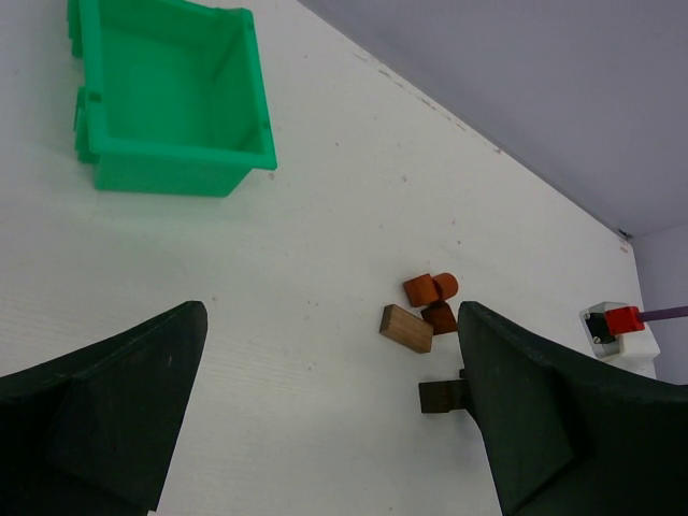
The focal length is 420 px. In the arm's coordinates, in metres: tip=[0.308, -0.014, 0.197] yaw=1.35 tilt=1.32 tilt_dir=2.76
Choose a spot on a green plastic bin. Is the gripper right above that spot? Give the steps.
Green plastic bin: at (173, 118)
Where the gripper would land: (182, 391)
Offset right in the image ≈ -0.047 m
Offset up in the image ≈ 0.219 m
Image right, in the arm's axes = (cos(yaw), sin(yaw)) = (cos(1.35), sin(1.35)) = (0.219, 0.976)
Image up, in the arm's axes = (-sin(yaw), cos(yaw)) = (-0.976, 0.219)
Move = offset right × image right + offset up × image up = -0.047 × (0.219, 0.976) + 0.219 × (-0.976, 0.219) = (-0.224, 0.002) m
Goal = tip + move = (0.308, -0.014) + (-0.224, 0.002) = (0.084, -0.012) m
Distance to move = √((-0.224)² + 0.002²) = 0.224 m
Lined up (within 0.02 m)? 0.224 ≥ 0.02, so no
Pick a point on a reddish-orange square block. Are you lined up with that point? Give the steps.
Reddish-orange square block: at (441, 316)
Where the gripper would land: (182, 391)
Offset right in the image ≈ 0.248 m
Offset up in the image ≈ 0.093 m
Image right, in the arm's axes = (cos(yaw), sin(yaw)) = (cos(1.35), sin(1.35)) = (0.219, 0.976)
Image up, in the arm's axes = (-sin(yaw), cos(yaw)) = (-0.976, 0.219)
Move = offset right × image right + offset up × image up = 0.248 × (0.219, 0.976) + 0.093 × (-0.976, 0.219) = (-0.036, 0.262) m
Goal = tip + move = (0.308, -0.014) + (-0.036, 0.262) = (0.272, 0.248) m
Distance to move = √((-0.036)² + 0.262²) = 0.264 m
Lined up (within 0.02 m)? 0.264 ≥ 0.02, so no
